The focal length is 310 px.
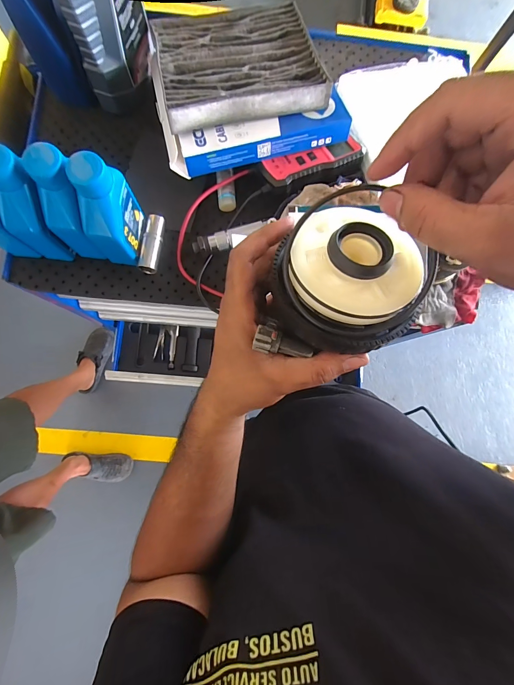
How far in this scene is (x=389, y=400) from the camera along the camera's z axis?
1.420 m

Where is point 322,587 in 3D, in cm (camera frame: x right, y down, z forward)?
(4.0, 15.0, 18.7)

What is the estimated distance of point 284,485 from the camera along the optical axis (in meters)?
0.320

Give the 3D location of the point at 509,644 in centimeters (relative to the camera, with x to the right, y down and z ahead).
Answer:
(11.9, 14.3, 14.5)

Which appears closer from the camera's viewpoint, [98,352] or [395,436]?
[395,436]

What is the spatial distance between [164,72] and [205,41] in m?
0.086

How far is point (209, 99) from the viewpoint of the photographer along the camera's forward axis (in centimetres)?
38.8

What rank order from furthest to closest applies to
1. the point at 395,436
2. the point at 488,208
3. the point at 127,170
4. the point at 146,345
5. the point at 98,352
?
the point at 98,352 > the point at 146,345 > the point at 127,170 > the point at 395,436 > the point at 488,208

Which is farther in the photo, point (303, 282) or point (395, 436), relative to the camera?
point (395, 436)

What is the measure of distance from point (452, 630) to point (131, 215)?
47.5cm

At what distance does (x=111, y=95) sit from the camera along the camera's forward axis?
1.506 ft

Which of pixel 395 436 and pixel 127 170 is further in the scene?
pixel 127 170

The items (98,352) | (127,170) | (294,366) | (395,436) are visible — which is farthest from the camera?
(98,352)

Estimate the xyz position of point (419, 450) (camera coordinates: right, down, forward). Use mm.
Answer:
(147, 99, 282)

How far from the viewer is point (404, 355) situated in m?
1.448

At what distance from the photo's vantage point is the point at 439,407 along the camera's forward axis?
56.43 inches

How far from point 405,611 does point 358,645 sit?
0.103ft

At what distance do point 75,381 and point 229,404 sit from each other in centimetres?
119.6

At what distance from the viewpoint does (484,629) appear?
0.152 m

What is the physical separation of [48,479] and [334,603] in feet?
4.016

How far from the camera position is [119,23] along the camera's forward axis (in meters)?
0.405

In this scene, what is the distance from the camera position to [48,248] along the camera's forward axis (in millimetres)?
411

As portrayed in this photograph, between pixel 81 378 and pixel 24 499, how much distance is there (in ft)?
1.504
